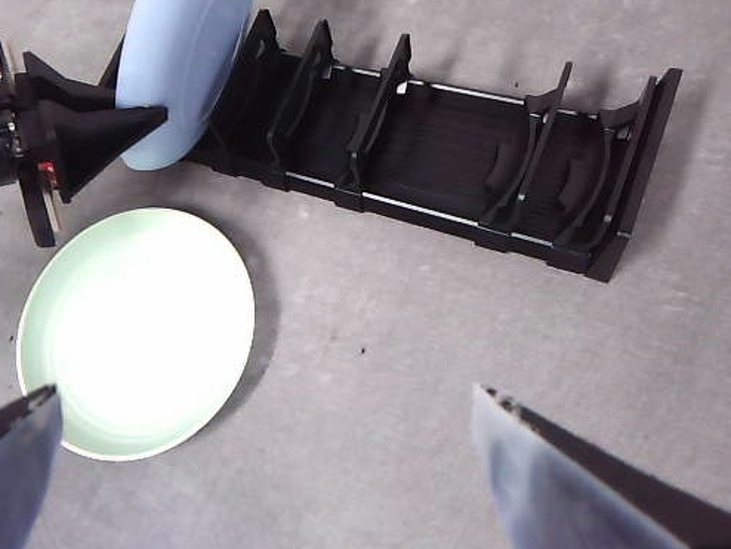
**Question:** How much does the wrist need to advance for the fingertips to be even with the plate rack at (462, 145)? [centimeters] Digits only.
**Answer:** 39.6

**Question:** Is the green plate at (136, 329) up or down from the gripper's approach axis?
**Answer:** down

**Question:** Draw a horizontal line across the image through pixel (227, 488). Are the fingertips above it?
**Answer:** yes

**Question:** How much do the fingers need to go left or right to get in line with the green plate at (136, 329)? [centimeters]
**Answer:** 11.6 to the left

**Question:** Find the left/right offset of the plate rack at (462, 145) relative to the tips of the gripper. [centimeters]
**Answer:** 14.0 to the right

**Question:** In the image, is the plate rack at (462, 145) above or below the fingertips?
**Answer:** above

